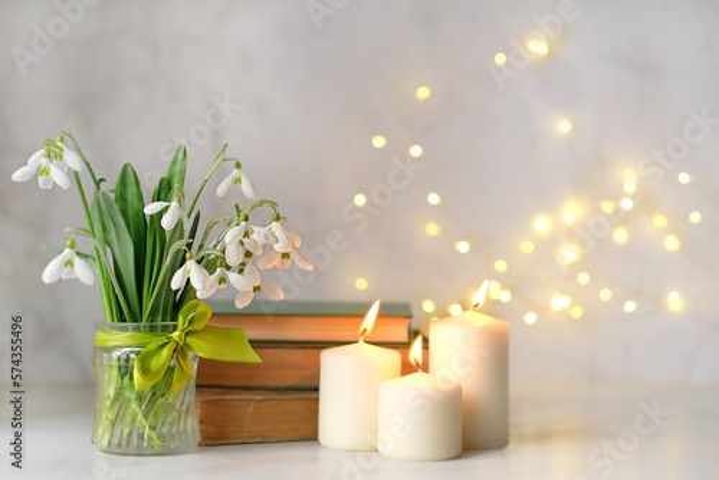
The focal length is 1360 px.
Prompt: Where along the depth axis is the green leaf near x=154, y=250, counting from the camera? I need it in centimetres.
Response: Around 96.6 cm

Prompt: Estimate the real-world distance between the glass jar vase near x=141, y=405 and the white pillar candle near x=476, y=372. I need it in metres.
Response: Around 0.240 m

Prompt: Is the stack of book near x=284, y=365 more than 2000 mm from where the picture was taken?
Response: No

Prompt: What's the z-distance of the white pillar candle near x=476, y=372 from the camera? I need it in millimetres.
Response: Around 983 mm

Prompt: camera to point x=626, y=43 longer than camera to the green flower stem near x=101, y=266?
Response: Yes

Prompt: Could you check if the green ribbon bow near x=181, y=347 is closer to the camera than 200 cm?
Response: Yes

